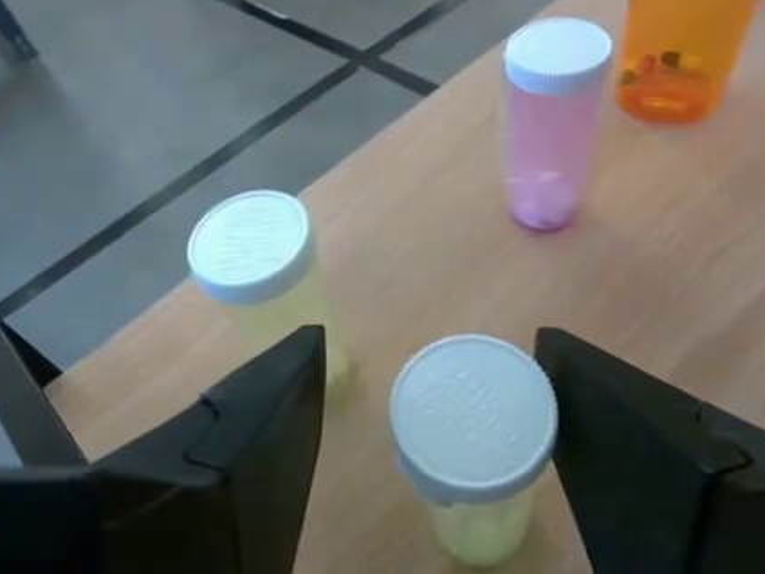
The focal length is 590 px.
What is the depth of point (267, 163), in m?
1.783
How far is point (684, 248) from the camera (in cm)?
17.6
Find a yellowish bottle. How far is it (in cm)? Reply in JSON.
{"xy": [473, 444], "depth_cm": 8.0}
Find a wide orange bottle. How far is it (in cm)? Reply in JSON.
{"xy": [693, 9], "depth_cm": 18.2}
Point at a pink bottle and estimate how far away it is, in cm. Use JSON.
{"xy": [553, 120], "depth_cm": 15.7}
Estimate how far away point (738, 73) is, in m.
0.226
